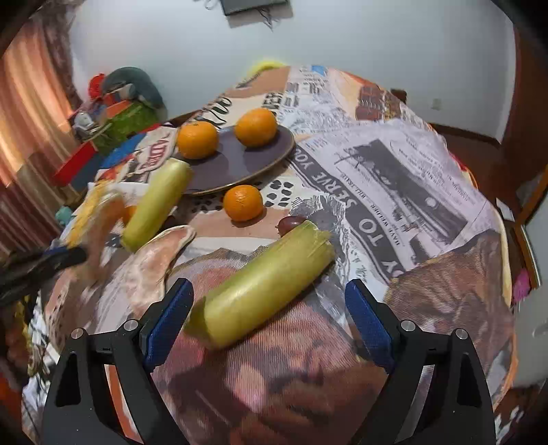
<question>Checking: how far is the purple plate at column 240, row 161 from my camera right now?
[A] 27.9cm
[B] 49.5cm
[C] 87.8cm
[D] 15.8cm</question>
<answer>A</answer>
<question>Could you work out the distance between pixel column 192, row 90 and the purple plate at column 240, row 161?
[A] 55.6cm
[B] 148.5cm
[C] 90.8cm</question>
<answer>B</answer>
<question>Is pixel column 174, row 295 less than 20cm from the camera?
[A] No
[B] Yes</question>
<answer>B</answer>
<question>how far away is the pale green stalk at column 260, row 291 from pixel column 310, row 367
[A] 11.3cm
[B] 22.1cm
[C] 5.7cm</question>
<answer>C</answer>
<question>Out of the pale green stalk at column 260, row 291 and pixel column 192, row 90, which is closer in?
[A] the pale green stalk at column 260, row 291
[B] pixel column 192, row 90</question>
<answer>A</answer>
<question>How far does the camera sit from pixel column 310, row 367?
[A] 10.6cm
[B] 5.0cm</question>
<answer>A</answer>
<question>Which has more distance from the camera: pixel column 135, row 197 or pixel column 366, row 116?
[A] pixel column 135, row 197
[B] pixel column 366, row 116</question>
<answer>B</answer>
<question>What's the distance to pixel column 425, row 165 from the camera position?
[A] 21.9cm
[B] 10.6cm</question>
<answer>A</answer>
